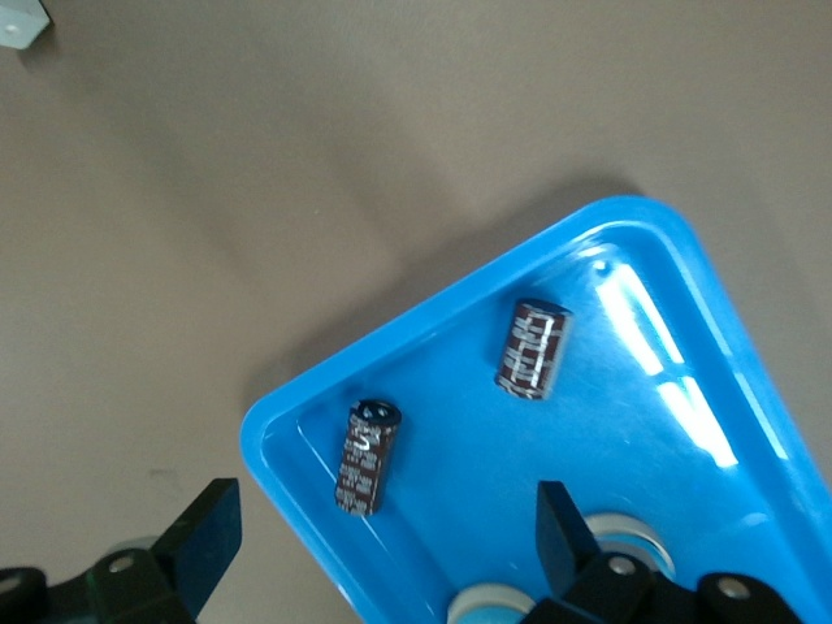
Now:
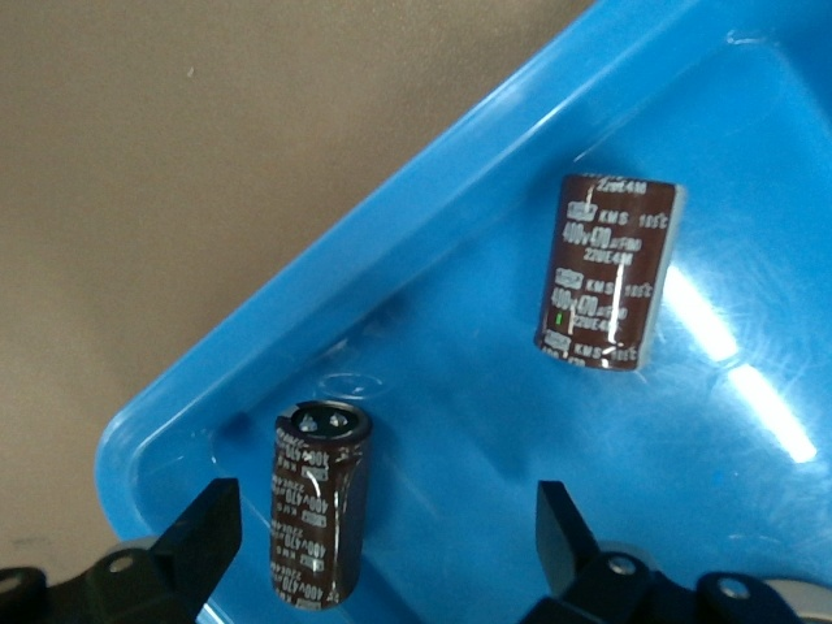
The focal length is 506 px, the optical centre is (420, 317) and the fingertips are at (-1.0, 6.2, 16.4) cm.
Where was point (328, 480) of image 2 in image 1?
[378, 444]
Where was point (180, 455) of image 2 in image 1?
[286, 425]
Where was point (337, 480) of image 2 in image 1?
[383, 444]
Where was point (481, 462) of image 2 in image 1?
[459, 440]
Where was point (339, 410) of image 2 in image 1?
[383, 406]
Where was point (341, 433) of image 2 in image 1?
[385, 419]
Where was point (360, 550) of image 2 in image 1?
[386, 485]
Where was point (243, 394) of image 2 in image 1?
[329, 394]
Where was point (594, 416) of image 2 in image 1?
[523, 420]
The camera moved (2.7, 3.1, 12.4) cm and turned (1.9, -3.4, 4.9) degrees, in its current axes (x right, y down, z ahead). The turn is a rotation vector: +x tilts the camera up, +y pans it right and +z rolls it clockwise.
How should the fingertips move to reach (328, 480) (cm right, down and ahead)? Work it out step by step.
Match in image 1: (378, 444)
Lens distortion: small
With the camera's turn undone = (378, 444) rotated by (-1.9, 3.4, -4.9) degrees = (420, 464)
Shift in x = 420 - 328 = 92 px
Pixels from centre = 420 - 420 = 0 px
Depth = (focal length * move right - pixels from centre * move ahead) / shift = (506 * 2.7 - 0 * 12.4) / 92 = (1366.2 - 0) / 92 = 1366.2 / 92 = 14.8 cm
Right of the camera = (x - centre x) * depth / focal length = (328 - 420) * 14.8 / 506 = -2.7 cm
Down from the camera = (y - centre y) * depth / focal length = (480 - 317) * 14.8 / 506 = 4.8 cm
From the fingertips = (right, down, depth) - fingertips = (-2.7, 4.8, 14.8) - (-1.0, 6.2, 16.4) = (-1.7, -1.4, -1.6) cm
Between the fingers? maybe
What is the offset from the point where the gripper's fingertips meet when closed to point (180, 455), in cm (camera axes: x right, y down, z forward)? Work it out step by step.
Match in image 1: (286, 425)
Lens distortion: small
With the camera's turn undone = (286, 425) rotated by (-1.9, 3.4, -4.9) degrees = (327, 451)
Shift in x = 327 - 180 = 147 px
Pixels from centre = 327 - 420 = -93 px
Depth = (focal length * move right - pixels from centre * move ahead) / shift = (506 * 2.7 - (-93) * 12.4) / 147 = (1366.2 - (-1153.2)) / 147 = 2519.4 / 147 = 17.1 cm
Right of the camera = (x - centre x) * depth / focal length = (180 - 420) * 17.1 / 506 = -8.1 cm
Down from the camera = (y - centre y) * depth / focal length = (455 - 317) * 17.1 / 506 = 4.7 cm
From the fingertips = (right, down, depth) - fingertips = (-8.1, 4.7, 17.1) - (-1.0, 6.2, 16.4) = (-7.1, -1.5, 0.7) cm
Between the fingers? no
